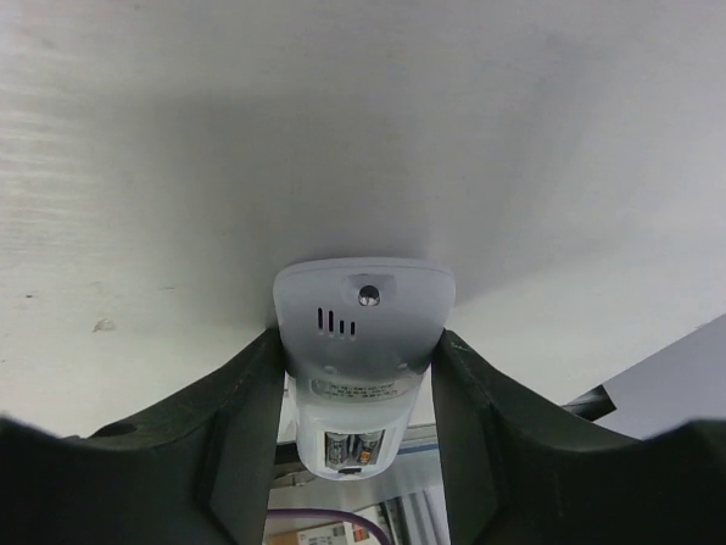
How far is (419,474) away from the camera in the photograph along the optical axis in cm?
43.4

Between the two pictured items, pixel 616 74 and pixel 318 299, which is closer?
pixel 616 74

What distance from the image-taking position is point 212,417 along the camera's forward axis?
0.252 ft

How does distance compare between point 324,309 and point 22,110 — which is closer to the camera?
point 22,110

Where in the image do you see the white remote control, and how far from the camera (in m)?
(362,309), 0.122 m

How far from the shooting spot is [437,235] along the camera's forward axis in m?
0.12

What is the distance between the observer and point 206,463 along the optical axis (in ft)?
0.23

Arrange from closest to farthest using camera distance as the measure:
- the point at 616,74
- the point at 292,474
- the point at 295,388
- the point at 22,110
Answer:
the point at 22,110, the point at 616,74, the point at 295,388, the point at 292,474

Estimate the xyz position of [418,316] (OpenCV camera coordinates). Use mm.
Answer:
(15, 12, 126)

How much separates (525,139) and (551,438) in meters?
0.06

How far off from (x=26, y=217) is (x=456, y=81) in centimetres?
7.9

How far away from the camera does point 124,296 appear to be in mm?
111

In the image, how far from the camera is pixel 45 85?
66 millimetres

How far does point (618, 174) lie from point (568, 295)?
2.55 inches

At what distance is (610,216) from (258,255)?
0.10 m

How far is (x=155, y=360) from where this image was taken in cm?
14.0

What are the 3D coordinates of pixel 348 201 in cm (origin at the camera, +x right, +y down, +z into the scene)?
(-0.3, -1.5, 10.1)

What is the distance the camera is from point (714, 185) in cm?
13.0
